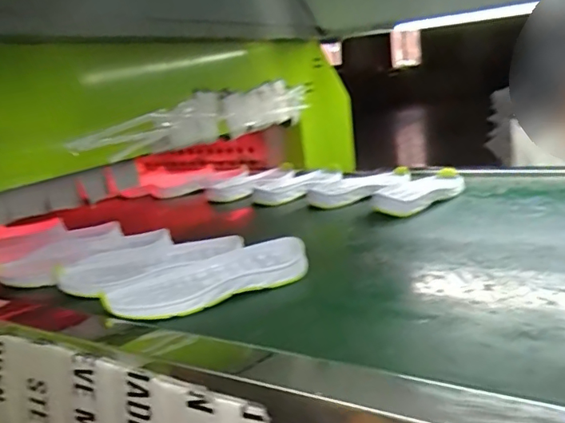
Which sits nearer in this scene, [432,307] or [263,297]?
[432,307]

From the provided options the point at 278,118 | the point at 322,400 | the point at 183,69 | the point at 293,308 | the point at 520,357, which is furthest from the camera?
the point at 183,69

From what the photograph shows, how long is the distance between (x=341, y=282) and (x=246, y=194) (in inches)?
18.33

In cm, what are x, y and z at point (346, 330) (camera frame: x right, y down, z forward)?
(5.4, 10.2, 43.7)

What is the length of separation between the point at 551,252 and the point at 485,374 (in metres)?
0.245

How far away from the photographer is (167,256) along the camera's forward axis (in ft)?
2.029

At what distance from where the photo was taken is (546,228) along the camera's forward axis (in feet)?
1.992

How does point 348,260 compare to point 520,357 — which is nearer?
point 520,357

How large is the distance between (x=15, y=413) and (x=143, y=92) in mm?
853

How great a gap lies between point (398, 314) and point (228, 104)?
0.542m

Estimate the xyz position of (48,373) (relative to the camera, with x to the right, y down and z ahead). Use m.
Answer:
(-0.208, 0.145, 0.461)

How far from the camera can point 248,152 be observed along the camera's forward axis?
125.5cm

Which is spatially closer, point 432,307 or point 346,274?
point 432,307

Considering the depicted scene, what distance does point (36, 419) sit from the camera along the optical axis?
47.6cm

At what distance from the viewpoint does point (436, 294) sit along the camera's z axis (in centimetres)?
47.1

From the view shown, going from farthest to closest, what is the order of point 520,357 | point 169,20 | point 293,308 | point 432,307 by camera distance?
point 169,20 > point 293,308 > point 432,307 > point 520,357

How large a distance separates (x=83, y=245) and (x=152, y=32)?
0.980ft

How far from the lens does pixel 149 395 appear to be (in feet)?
1.308

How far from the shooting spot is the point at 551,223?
0.623 m

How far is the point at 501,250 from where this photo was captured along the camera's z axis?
563 mm

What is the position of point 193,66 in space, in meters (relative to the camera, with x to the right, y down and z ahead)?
(-0.229, -0.375, 1.327)

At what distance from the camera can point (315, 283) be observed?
544 millimetres

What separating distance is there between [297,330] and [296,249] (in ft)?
0.378
